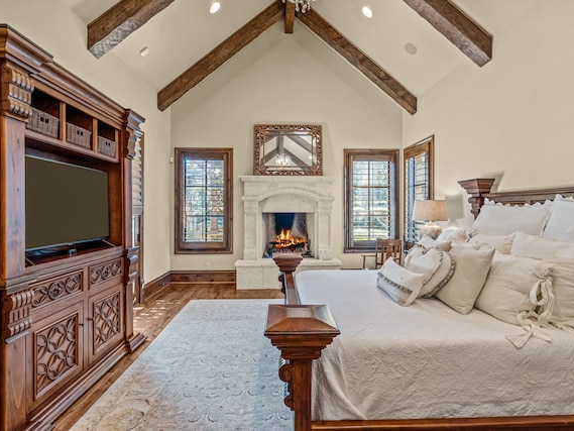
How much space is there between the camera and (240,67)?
5.56m

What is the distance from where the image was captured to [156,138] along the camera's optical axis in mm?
5069

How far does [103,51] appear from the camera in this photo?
11.2 feet

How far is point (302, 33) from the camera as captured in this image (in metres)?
5.38

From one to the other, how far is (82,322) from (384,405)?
2115mm

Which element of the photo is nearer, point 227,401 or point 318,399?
point 318,399

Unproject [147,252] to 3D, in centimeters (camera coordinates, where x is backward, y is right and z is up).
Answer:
(-478, -202, -54)

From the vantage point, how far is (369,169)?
583 cm

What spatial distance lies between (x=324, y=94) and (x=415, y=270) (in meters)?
4.36

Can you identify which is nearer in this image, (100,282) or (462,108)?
(100,282)

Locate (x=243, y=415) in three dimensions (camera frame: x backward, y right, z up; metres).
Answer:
(-2.02, -0.27, -1.24)

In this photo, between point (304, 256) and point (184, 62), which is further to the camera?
point (304, 256)

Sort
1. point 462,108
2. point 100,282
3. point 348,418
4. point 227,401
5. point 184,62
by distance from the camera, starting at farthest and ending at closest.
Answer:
point 184,62, point 462,108, point 100,282, point 227,401, point 348,418

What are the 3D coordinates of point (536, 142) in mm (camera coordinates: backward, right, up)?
(-2811, 2199, 640)

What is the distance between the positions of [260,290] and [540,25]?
4615mm

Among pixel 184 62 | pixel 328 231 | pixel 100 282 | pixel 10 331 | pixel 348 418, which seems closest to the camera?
pixel 348 418

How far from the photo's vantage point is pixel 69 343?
2.23m

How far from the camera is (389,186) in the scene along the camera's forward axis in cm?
586

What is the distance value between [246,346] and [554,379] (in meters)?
2.29

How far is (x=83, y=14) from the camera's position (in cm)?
313

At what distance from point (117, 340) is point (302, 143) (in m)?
4.06

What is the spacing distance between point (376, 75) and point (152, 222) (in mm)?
4155

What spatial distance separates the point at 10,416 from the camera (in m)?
1.71
